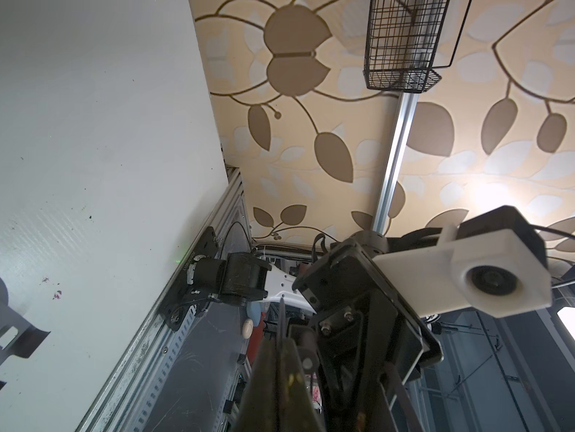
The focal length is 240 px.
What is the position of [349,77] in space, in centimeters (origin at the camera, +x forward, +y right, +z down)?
(51.7, 13.1, -27.4)

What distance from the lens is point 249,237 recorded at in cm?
82.4

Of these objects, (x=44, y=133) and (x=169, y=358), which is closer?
(x=44, y=133)

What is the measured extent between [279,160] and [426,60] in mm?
370

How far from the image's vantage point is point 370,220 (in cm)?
72.3

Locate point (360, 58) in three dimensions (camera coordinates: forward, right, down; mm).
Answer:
(494, 147, -298)

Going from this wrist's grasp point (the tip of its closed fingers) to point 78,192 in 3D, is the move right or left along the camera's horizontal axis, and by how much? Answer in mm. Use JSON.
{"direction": "left", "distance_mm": 218}

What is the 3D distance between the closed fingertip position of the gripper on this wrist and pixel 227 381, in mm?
763

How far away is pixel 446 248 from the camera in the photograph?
0.537 feet

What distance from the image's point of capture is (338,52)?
19.42 inches

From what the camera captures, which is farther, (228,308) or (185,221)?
(228,308)

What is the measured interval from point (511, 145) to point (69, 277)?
0.794 meters

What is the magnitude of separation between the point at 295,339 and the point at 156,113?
0.361 metres

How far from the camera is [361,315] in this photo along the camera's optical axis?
168 mm

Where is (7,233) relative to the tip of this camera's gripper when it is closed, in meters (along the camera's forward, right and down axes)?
(0.096, -0.231, -0.037)

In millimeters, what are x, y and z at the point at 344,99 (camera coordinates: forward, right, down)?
(543, 125, -243)

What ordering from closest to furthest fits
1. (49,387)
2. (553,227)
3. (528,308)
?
(528,308)
(49,387)
(553,227)

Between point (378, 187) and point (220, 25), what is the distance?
0.510 metres

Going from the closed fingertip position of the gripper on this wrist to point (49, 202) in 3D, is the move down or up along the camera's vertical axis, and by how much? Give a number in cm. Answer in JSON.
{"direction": "up", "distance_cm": 6.2}

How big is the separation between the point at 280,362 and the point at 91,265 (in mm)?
292

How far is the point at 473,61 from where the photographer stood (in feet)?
1.515

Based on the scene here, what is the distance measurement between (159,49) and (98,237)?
26.4 cm

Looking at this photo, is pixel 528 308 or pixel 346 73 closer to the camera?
pixel 528 308

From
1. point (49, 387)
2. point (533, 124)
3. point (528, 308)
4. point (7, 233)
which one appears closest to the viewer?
point (528, 308)

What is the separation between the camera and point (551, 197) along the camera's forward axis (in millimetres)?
589

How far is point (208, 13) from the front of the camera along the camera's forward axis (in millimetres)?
488

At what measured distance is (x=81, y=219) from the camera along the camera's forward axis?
25.1 cm
